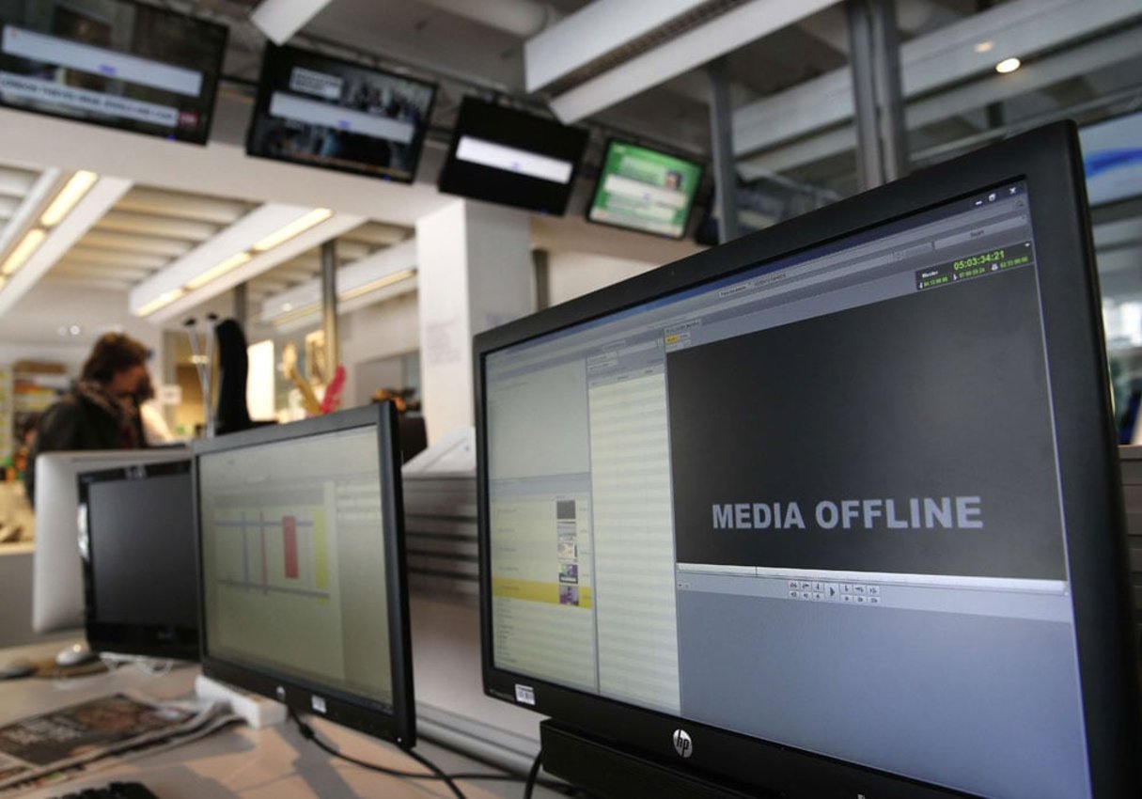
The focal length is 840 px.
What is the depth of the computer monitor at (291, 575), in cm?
93.0
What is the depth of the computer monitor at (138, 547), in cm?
142.0
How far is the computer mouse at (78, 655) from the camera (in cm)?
167.9
